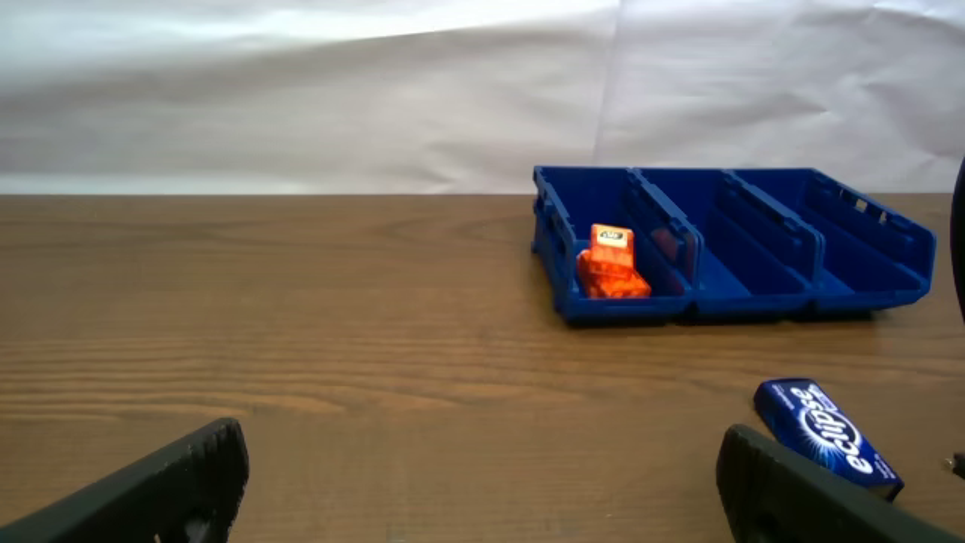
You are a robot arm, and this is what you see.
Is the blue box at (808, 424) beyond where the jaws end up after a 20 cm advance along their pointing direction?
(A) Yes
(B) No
(B) No
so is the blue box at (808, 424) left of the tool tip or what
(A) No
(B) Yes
(A) No
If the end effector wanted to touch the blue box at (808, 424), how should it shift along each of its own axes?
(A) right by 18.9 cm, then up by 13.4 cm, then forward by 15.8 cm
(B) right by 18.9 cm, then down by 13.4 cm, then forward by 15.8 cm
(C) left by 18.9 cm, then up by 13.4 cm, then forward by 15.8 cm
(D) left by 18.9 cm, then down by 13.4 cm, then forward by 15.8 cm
(B) right by 18.9 cm, then down by 13.4 cm, then forward by 15.8 cm
